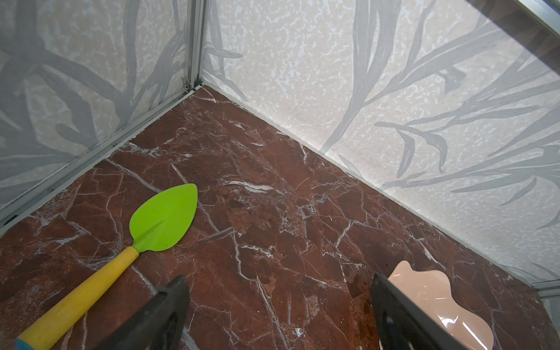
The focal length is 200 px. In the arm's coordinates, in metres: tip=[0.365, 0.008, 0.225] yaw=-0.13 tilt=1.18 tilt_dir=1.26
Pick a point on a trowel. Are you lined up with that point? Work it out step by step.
Trowel: at (164, 219)
Going straight down, the gripper lands at: (208, 323)
Error right in the image ~ -0.087 m
Error up in the image ~ 0.113 m
Image right, in the arm's axes = (cos(yaw), sin(yaw)) = (cos(-0.13), sin(-0.13)) = (0.992, -0.130)
Image up, in the arm's axes = (-sin(yaw), cos(yaw)) = (0.130, 0.992)
Move = error right * image right + error up * image up = -0.087 * (0.992, -0.130) + 0.113 * (0.130, 0.992) = (-0.072, 0.123) m
New position = tip + move = (0.365, 0.008) + (-0.072, 0.123) = (0.293, 0.131) m
Length of the move = sqrt((-0.072)**2 + 0.123**2) = 0.143 m
Lined up (within 0.02 m)? 0.143 >= 0.02, so no
